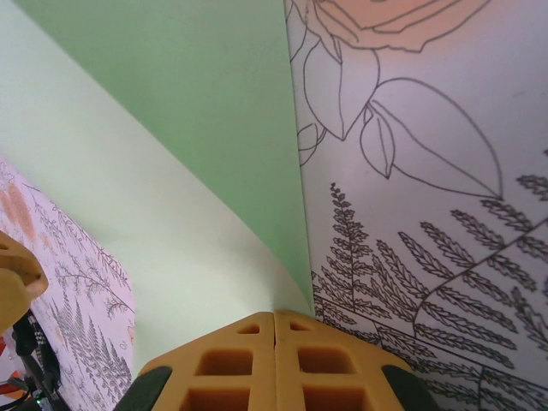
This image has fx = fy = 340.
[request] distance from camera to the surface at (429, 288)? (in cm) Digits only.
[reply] 6.2
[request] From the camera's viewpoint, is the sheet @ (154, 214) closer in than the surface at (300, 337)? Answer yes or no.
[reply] No
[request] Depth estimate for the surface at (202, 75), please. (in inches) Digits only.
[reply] 3.2
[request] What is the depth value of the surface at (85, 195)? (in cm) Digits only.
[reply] 15.6
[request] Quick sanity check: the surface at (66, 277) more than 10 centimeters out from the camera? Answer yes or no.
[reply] Yes
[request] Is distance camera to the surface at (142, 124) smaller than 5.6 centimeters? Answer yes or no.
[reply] No
